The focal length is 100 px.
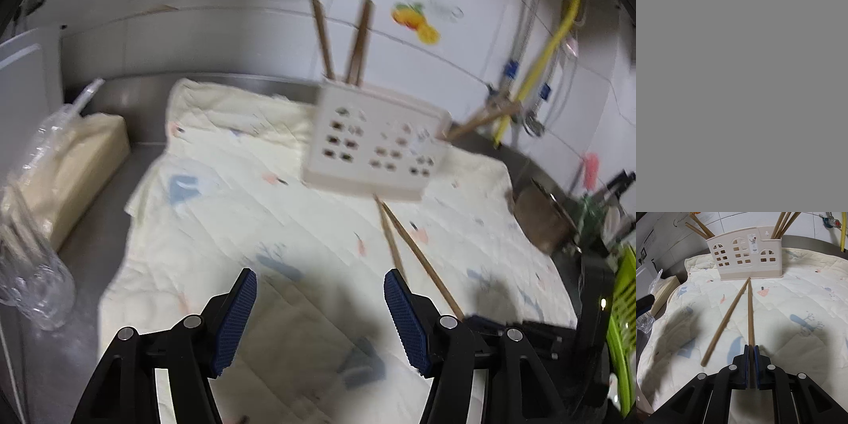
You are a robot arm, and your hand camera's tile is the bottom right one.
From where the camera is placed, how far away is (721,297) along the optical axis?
0.23m

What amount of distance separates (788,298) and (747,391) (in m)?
0.17

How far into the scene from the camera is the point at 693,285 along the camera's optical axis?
33.1cm

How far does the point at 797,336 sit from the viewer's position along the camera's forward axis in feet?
0.41

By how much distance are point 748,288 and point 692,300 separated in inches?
6.27

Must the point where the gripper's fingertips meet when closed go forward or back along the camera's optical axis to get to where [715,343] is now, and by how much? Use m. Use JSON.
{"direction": "forward", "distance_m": 0.024}

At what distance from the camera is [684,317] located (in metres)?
0.22

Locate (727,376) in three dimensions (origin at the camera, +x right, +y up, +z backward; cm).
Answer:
(-1.2, -4.3, -6.5)

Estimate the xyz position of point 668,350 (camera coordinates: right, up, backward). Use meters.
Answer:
(-0.162, -0.066, -0.165)

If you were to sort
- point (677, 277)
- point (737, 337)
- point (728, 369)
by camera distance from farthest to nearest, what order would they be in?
1. point (677, 277)
2. point (737, 337)
3. point (728, 369)

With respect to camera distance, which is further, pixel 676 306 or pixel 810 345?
pixel 676 306

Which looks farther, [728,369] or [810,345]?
[810,345]

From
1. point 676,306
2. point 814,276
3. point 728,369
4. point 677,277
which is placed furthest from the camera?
point 677,277

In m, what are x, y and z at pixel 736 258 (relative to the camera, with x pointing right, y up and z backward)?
(-0.016, 0.154, -0.226)

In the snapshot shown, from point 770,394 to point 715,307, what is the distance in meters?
0.19

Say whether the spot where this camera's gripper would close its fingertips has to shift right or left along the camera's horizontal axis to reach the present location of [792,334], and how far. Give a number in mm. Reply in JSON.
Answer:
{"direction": "right", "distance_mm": 60}

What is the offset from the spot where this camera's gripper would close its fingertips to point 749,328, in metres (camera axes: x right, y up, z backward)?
(0.000, 0.027, -0.027)

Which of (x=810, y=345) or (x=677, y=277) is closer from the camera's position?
(x=810, y=345)

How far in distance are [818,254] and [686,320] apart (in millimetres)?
446

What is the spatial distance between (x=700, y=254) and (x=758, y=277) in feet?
0.93

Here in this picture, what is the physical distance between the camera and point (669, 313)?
25.9 cm

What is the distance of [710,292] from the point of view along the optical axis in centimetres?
26.3

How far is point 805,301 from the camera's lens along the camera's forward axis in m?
0.16

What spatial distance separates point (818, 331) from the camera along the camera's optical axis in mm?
119

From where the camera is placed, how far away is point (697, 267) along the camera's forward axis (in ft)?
1.20

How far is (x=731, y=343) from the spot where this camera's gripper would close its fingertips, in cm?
3.3

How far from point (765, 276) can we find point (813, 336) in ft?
0.64
